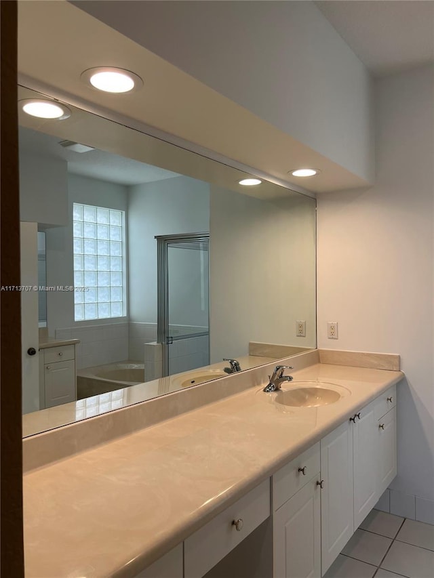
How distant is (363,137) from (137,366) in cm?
185

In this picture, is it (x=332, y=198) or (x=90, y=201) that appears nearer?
(x=90, y=201)

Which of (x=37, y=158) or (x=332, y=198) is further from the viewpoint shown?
(x=332, y=198)

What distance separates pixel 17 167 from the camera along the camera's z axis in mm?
491

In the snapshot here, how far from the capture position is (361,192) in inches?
111

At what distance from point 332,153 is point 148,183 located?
941 mm

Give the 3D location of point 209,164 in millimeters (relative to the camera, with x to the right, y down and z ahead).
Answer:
(-35, -564, 2033)

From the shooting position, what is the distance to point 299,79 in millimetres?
1838

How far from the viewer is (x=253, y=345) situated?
8.59 feet

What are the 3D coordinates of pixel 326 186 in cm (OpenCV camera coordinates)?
(67, -63, 276)

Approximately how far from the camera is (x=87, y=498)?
1121 millimetres

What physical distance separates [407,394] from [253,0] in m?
2.23

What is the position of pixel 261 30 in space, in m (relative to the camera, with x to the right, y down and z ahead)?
(0.15, -0.90, 1.55)

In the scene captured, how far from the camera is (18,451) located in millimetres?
494

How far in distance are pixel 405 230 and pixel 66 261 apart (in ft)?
6.68

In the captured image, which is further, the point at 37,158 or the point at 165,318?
the point at 165,318

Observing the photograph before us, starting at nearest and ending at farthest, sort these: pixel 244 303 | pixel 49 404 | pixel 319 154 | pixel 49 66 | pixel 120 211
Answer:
pixel 49 66 → pixel 49 404 → pixel 120 211 → pixel 319 154 → pixel 244 303

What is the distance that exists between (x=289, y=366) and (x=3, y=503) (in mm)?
2121

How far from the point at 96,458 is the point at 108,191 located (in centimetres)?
90

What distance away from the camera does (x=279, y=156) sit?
6.92 ft

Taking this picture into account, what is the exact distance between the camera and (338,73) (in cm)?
224

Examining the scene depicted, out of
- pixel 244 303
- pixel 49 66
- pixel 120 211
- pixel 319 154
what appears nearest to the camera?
pixel 49 66

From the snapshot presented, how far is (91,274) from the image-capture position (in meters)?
1.53
